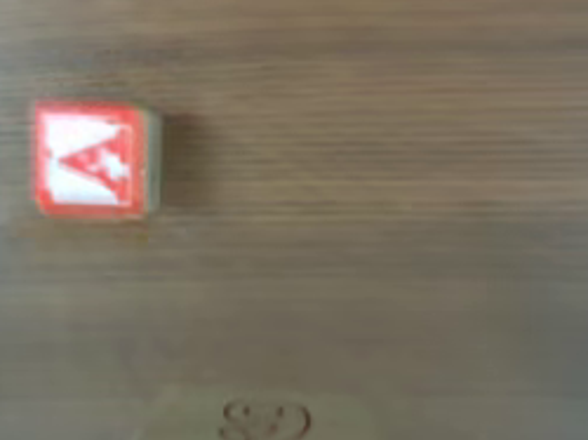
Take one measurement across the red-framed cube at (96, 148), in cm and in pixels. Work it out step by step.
True span ~ 3.3 cm
Edge pixels: (96, 102), (96, 217)
Span in the image = 217 - 102 = 115 px
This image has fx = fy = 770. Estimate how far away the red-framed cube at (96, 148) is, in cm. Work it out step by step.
Distance from the camera = focal length * true span / span in the image = 770 * 3.3 / 115 = 22.1 cm
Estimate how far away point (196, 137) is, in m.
0.248
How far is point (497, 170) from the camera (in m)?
0.248
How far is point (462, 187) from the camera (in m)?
0.249
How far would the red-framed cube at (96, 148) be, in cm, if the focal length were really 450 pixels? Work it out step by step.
Distance from the camera = focal length * true span / span in the image = 450 * 3.3 / 115 = 12.9 cm
